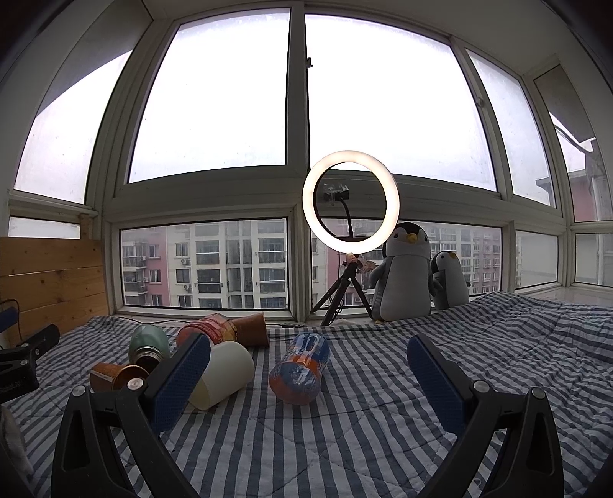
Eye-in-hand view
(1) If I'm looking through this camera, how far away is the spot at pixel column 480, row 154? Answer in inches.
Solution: 29.2
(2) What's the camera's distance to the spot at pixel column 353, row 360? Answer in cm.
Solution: 38.8
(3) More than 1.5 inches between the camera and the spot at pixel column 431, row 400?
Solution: yes
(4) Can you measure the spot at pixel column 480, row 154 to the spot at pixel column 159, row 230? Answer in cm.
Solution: 130.5
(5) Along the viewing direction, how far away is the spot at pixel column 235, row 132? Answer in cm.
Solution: 64.4
